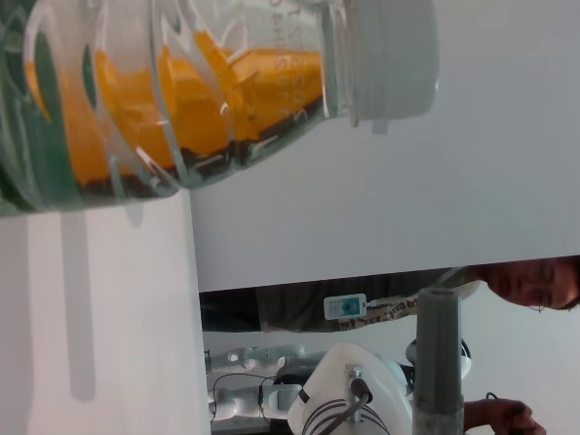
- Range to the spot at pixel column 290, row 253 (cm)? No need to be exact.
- 81 centimeters from the camera.
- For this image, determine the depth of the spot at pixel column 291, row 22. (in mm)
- Maybe 130 millimeters.
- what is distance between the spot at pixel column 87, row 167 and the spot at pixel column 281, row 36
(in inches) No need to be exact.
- I'd say 2 inches.
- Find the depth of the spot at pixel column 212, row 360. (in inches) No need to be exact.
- About 94 inches from the camera.
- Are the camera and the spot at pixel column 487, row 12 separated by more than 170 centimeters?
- No
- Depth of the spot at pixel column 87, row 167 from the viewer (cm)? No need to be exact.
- Close to 13 centimeters.
